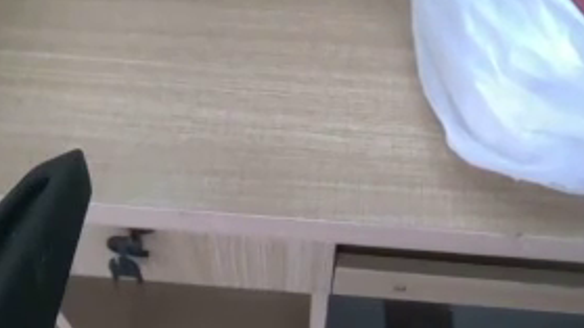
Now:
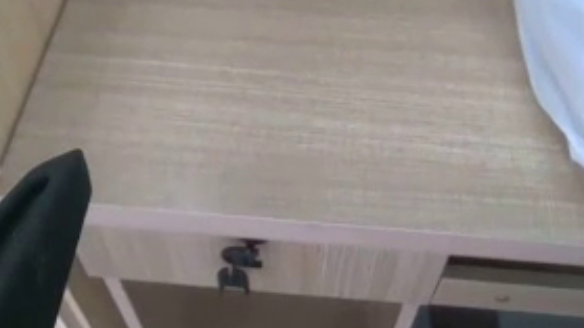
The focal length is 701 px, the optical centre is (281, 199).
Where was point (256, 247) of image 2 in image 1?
[141, 237]
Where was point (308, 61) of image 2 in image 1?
[200, 52]
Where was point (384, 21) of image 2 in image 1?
[281, 13]
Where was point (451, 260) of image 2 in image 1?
[338, 248]
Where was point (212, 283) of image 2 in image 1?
[105, 273]
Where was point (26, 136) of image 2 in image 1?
out of view
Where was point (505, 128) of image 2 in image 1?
[390, 116]
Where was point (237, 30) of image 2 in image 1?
[133, 22]
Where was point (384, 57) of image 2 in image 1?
[276, 48]
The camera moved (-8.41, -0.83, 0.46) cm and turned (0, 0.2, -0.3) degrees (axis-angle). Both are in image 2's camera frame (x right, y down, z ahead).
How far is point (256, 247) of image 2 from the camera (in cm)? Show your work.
Same point in image 1: (141, 237)
Lens distortion: small
Corrected for the turn = (141, 237) rotated by (0, -0.2, 0.3) degrees = (138, 236)
Disparity in x = 138 - 256 = -118 px
Pixels from centre = 138 - 281 = -143 px
Depth = (focal length * move right - pixels from centre * move ahead) / disparity = (701 * (-8.41) - (-143) * 0.46) / (-118) = (-5895.41 - (-65.78)) / (-118) = -5829.63 / (-118) = 49.4 cm
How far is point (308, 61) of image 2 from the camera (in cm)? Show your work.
Same point in image 1: (200, 52)
Lens distortion: small
Corrected for the turn = (200, 52) rotated by (0, -0.2, 0.3) degrees = (198, 52)
Disparity in x = 198 - 308 = -110 px
Pixels from centre = 198 - 281 = -83 px
Depth = (focal length * move right - pixels from centre * move ahead) / disparity = (701 * (-8.41) - (-83) * 0.46) / (-110) = (-5895.41 - (-38.18)) / (-110) = -5857.23 / (-110) = 53.2 cm
